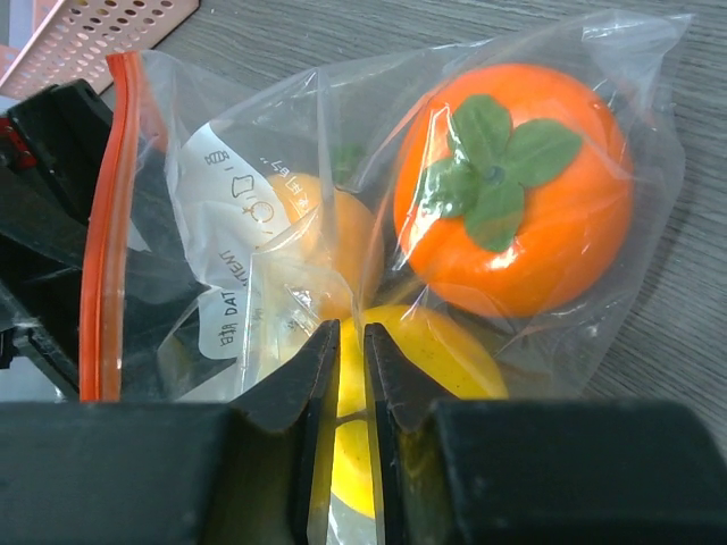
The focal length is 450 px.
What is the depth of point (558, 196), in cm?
13.3
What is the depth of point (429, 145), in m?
0.155
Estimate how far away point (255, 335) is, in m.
0.164
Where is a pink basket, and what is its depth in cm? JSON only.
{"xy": [74, 39], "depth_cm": 39.3}
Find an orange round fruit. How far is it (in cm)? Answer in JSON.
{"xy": [571, 226], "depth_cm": 13.2}
